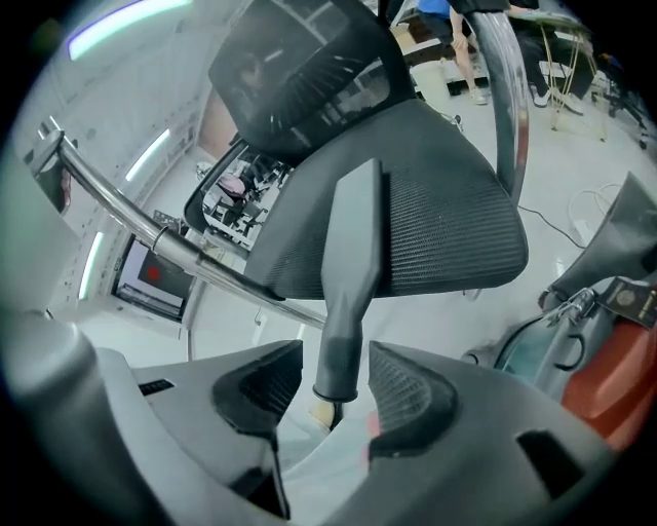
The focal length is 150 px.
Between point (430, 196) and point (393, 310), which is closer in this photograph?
point (430, 196)

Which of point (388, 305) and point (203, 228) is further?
point (388, 305)

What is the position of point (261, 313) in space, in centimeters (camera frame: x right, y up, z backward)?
(-55.6, -35.9, -111.9)

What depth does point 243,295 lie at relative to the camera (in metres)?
0.241

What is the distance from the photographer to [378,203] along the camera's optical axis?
0.477ft

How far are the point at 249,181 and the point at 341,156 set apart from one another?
12.755ft

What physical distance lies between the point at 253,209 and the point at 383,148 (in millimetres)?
2853

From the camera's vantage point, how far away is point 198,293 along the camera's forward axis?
388.7 cm

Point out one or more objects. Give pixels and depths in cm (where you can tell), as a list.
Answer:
- dark grey plastic crevice nozzle (350, 257): 13.7 cm
- black mesh office chair (440, 216)

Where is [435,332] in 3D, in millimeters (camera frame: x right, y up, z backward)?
(327, -208, -426)

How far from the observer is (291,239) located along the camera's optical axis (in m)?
0.261

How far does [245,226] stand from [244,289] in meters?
2.471

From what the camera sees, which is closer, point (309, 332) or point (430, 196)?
point (430, 196)

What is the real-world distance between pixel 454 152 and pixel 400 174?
0.066 m

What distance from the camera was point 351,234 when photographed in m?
0.147

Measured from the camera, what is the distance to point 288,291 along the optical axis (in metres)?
0.210

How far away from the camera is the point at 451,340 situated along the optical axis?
0.387 m

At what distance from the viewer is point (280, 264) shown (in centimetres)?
24.9
